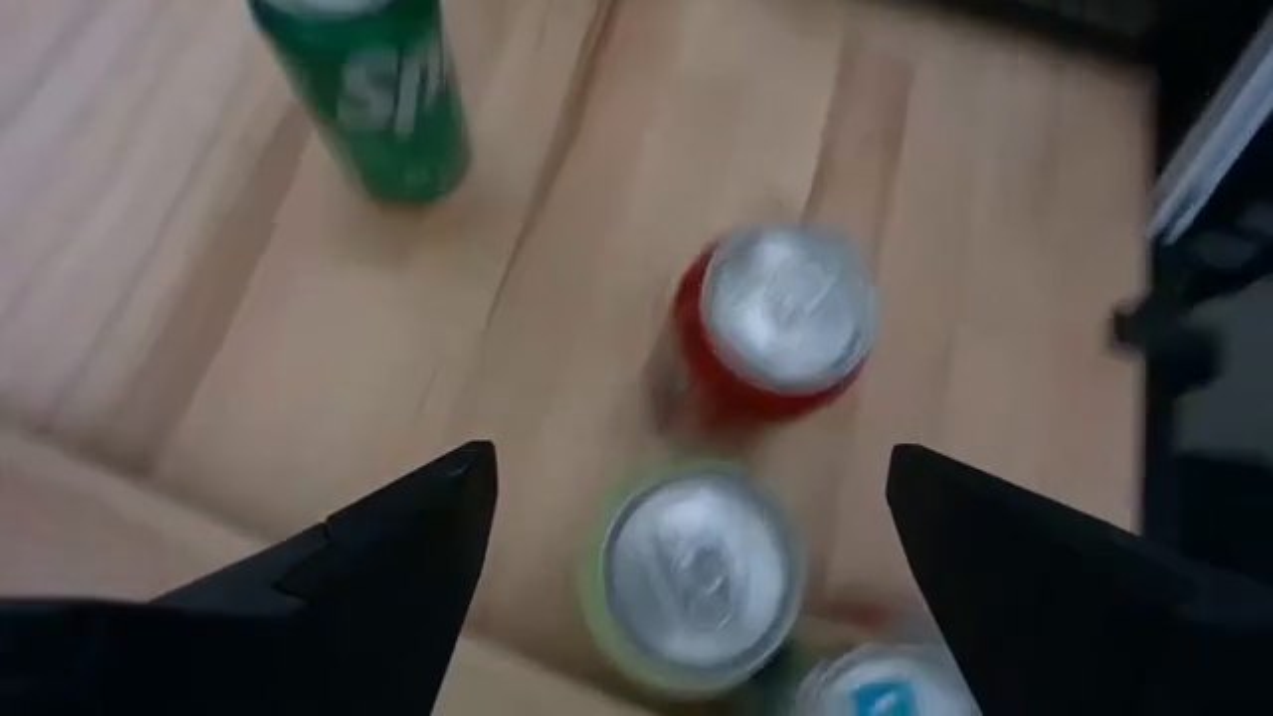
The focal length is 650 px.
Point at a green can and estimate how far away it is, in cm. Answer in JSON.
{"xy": [361, 48], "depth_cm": 22.2}
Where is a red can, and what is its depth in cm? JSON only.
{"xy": [766, 341], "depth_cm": 19.2}
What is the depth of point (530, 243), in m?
0.33
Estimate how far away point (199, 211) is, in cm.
31.2
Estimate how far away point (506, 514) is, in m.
0.29
